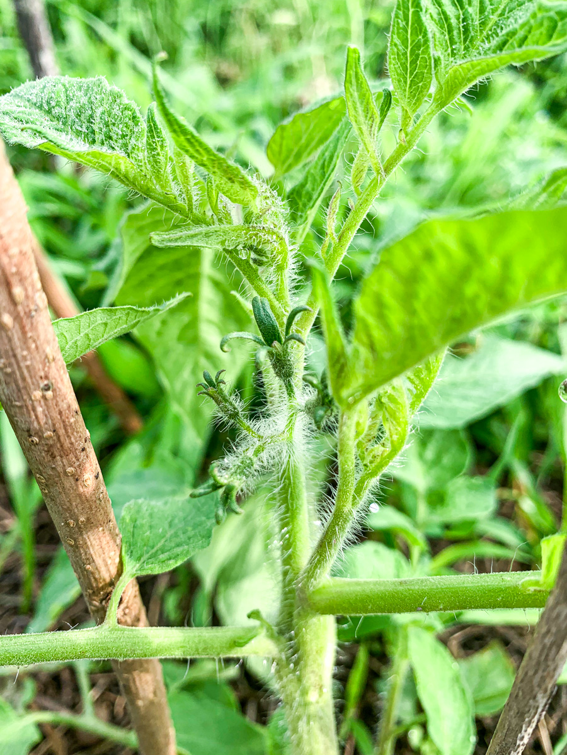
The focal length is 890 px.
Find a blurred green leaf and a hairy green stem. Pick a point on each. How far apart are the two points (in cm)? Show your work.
Blurred green leaf: pixel (103, 325), depth ≈ 16.6 cm
Hairy green stem: pixel (426, 594), depth ≈ 16.4 cm
Difference across the image ≈ 7.8 cm
Depth difference = 16.6 - 16.4 = 0.2 cm
Distance = √(difference across the image² + depth difference²) = √(7.8² + 0.2²) = 7.8 cm
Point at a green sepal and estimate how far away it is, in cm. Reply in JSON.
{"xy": [266, 321], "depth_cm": 15.7}
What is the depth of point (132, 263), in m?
0.24
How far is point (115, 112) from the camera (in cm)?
15.8
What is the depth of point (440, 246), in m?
0.12
